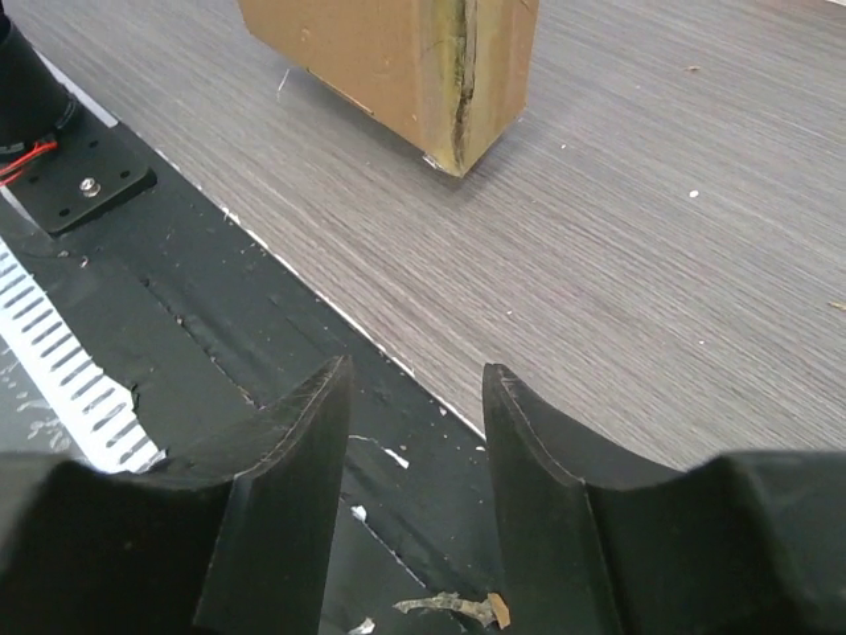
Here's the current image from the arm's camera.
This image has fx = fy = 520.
Question: Side offset from my fingertips to the box @ x=436, y=69?
Answer: 0.7 cm to the right

Question: Tell me the along-axis distance from the gripper's tips to the box @ x=436, y=69.
(a) 5.4 cm
(b) 14.7 cm
(c) 8.9 cm
Answer: b

